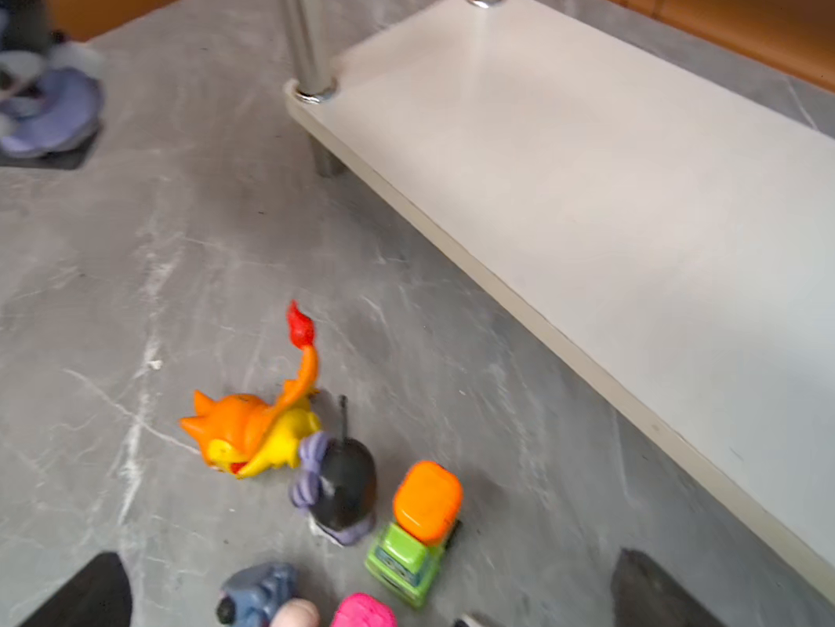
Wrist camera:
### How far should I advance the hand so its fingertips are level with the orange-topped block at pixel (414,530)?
9.2 centimeters in the pointing direction.

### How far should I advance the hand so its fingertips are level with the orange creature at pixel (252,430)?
13.1 centimeters in the pointing direction.

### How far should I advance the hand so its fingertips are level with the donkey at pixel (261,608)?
7.2 centimeters in the pointing direction.

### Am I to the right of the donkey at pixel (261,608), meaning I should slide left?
Yes

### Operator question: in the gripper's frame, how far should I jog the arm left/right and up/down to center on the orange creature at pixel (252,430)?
The in-plane displacement from the gripper axis to the orange creature at pixel (252,430) amounts to 5.2 centimeters to the left and 8.4 centimeters down.

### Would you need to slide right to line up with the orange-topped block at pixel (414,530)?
Yes

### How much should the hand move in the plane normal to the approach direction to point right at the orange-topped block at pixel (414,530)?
It's 2.2 centimeters to the right and 10.2 centimeters down in the gripper's frame.

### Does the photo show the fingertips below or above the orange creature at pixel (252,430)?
The fingertips appear below the orange creature at pixel (252,430) in the photo.

